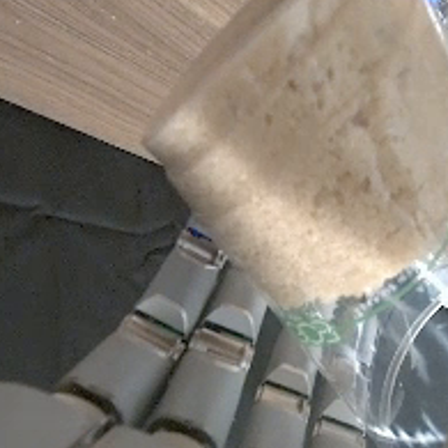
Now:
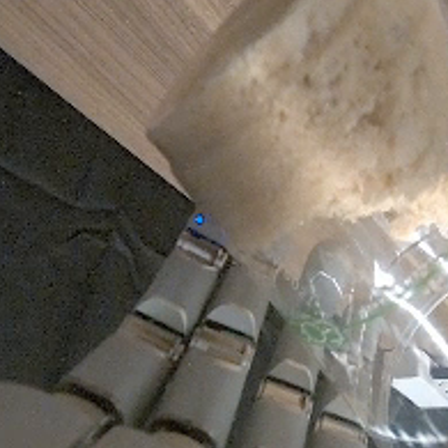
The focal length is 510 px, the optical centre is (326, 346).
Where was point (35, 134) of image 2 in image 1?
[86, 179]
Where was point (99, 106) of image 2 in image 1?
[132, 134]
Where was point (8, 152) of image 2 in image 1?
[71, 204]
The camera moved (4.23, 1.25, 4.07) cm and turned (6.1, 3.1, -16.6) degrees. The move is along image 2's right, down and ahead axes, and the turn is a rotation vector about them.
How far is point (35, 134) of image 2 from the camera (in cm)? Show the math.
Same point in image 1: (86, 179)
Lens distortion: small, but non-square pixels can throw off triangulation
Depth by eye ≈ 42.3 cm
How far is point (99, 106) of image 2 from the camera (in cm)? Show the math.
Same point in image 1: (132, 134)
Lens distortion: small, but non-square pixels can throw off triangulation
Depth by eye ≈ 43.3 cm
